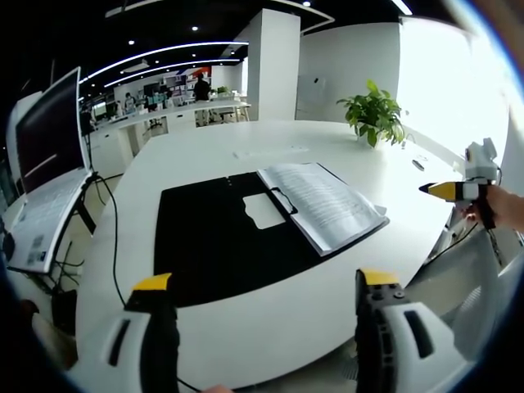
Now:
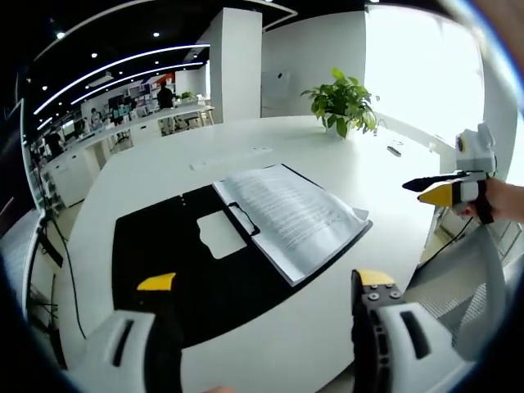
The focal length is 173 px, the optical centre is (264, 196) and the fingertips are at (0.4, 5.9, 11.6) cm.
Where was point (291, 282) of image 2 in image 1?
[320, 252]
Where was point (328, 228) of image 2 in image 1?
[352, 217]
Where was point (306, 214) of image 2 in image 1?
[336, 203]
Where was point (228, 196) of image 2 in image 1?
[270, 182]
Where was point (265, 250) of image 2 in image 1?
[301, 226]
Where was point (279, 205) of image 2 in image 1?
[314, 193]
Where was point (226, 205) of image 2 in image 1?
[269, 189]
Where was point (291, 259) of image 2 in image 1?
[321, 234]
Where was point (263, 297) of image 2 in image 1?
[297, 262]
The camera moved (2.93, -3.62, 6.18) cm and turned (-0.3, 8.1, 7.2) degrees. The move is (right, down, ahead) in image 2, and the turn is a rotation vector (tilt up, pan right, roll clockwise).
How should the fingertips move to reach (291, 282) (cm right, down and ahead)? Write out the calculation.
In image 1: (320, 252)
Lens distortion: too large to triangulate
Estimated depth ≈ 21.1 cm
Right of the camera ≈ 3.6 cm
Down from the camera ≈ 11.6 cm
From the fingertips = (right, down, depth) − fingertips = (3.6, 11.6, 21.1) − (0.4, 5.9, 11.6) = (3.2, 5.7, 9.5) cm
Between the fingers? no
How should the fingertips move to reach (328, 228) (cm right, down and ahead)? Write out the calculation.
In image 1: (352, 217)
Lens distortion: too large to triangulate
Estimated depth ≈ 28.7 cm
Right of the camera ≈ 11.2 cm
Down from the camera ≈ 5.7 cm
From the fingertips = (right, down, depth) − fingertips = (11.2, 5.7, 28.7) − (0.4, 5.9, 11.6) = (10.8, -0.2, 17.1) cm
Between the fingers? no
